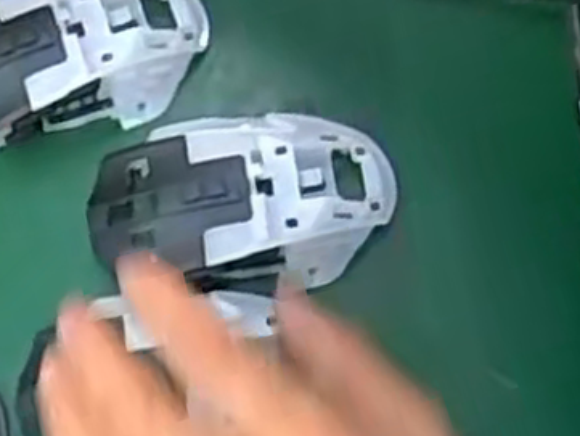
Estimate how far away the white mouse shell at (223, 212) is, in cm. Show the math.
Edge pixels: (89, 196), (398, 204)
Actual size: about 11.8 cm
Apparent size = sqrt((398 - 89)^2 + (204 - 196)^2) = 309 px
Focal length: about 1090 px
Depth = focal length * actual size / apparent size = 1090 * 11.8 / 309 = 41.6 cm
